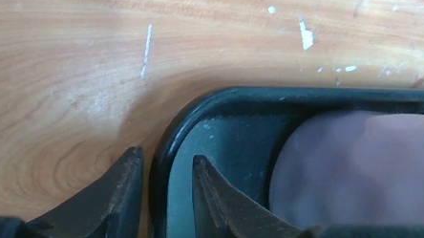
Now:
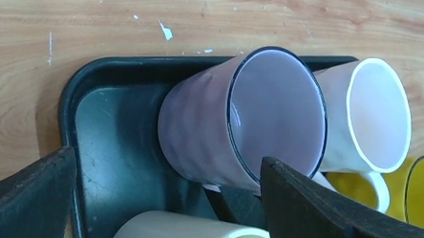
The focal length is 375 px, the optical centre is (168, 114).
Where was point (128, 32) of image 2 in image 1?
[257, 32]
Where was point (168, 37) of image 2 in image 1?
[306, 45]
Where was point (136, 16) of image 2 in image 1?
[271, 9]
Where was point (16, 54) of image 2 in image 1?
[95, 58]
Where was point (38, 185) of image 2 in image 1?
on the gripper
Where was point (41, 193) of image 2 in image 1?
on the gripper
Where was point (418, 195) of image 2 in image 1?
out of view
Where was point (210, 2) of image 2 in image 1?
out of view
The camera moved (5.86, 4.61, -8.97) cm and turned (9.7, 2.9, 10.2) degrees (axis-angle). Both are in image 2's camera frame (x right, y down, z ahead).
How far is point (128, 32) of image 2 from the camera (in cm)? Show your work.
Match in image 1: (257, 32)
Lens distortion: small
With the camera's turn undone = (257, 32) rotated by (-9.7, -2.9, -10.2) degrees = (225, 85)
Shift in x = 225 - 128 = 97 px
Pixels from centre = 225 - 168 = 57 px
Depth = (focal length * move right - pixels from centre * move ahead) / shift = (375 * 5.86 - 57 * (-8.97)) / 97 = (2197.5 - (-511.29)) / 97 = 2708.79 / 97 = 27.9 cm
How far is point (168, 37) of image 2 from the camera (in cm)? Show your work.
Match in image 1: (306, 45)
Lens distortion: small
With the camera's turn undone = (306, 45) rotated by (-9.7, -2.9, -10.2) degrees = (274, 89)
Shift in x = 274 - 168 = 106 px
Pixels from centre = 274 - 168 = 106 px
Depth = (focal length * move right - pixels from centre * move ahead) / shift = (375 * 5.86 - 106 * (-8.97)) / 106 = (2197.5 - (-950.82)) / 106 = 3148.32 / 106 = 29.7 cm
